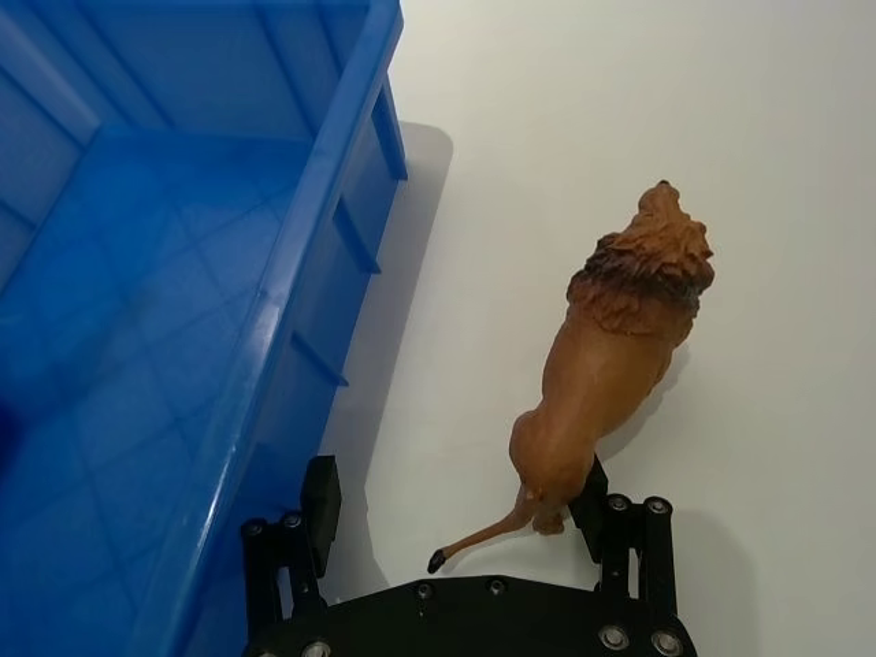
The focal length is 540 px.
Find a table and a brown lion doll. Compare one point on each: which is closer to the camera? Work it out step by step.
Table: pixel (522, 163), depth ≈ 23.8 cm
Brown lion doll: pixel (616, 342), depth ≈ 14.8 cm
Depths: 14.8 < 23.8
Closer to the camera: brown lion doll
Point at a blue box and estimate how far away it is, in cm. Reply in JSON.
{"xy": [281, 329], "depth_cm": 14.3}
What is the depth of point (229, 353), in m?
0.22
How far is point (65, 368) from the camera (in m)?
0.22
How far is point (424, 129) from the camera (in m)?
0.25
